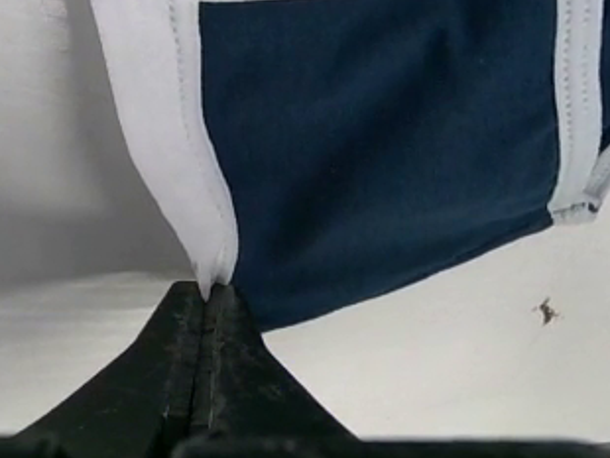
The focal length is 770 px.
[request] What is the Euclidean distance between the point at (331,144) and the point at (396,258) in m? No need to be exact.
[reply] 0.04 m
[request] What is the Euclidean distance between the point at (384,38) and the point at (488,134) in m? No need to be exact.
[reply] 0.04 m
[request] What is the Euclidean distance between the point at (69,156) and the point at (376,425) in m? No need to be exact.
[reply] 0.14 m
